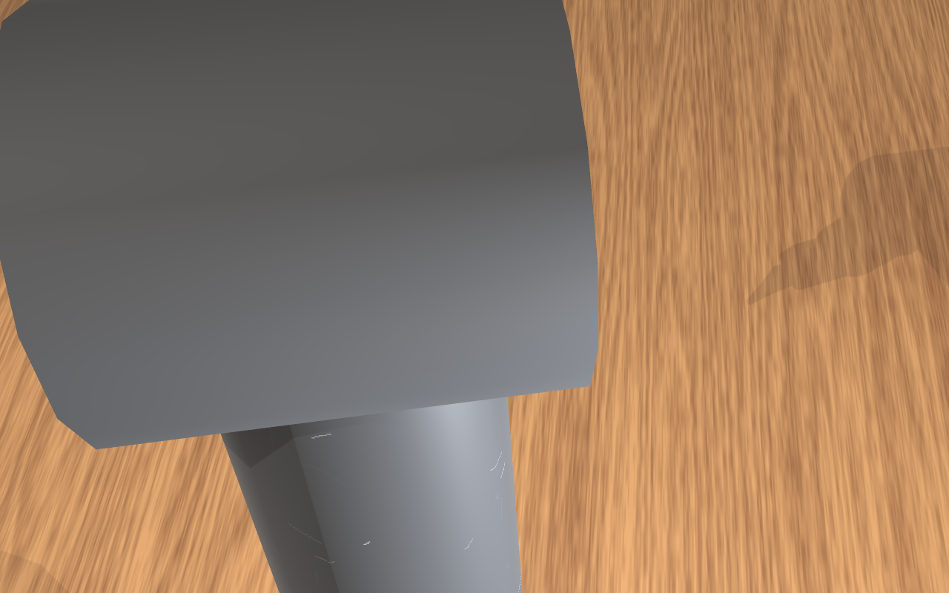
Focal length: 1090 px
Q1. From this vantage point, how far off is pixel (43, 15) in mm? No need to be exact.
A1. 223 mm

Q2. Say the depth of pixel (235, 3). In mm, please. No need to be exact.
A2. 222 mm

Q3. Depth reading at pixel (476, 301) in mm? No need to be exact.
A3. 216 mm

